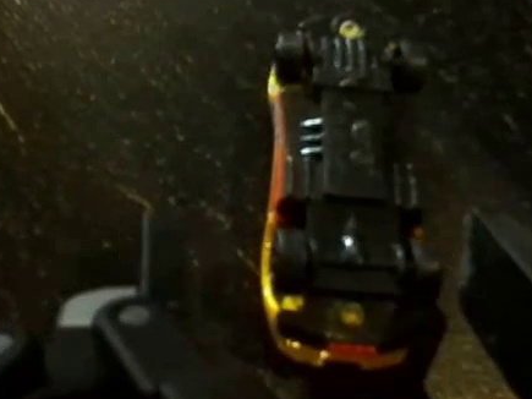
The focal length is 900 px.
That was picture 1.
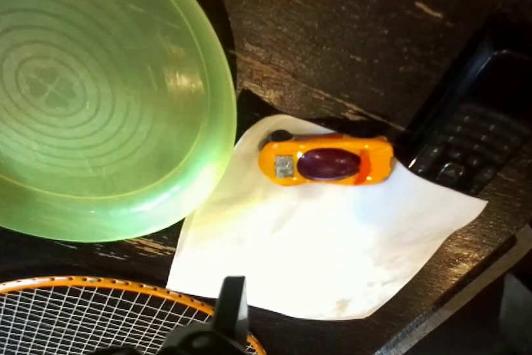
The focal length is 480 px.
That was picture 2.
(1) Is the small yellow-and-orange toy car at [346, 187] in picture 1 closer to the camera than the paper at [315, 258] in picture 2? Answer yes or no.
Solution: yes
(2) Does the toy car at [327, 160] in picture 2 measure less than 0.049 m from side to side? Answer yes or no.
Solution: yes
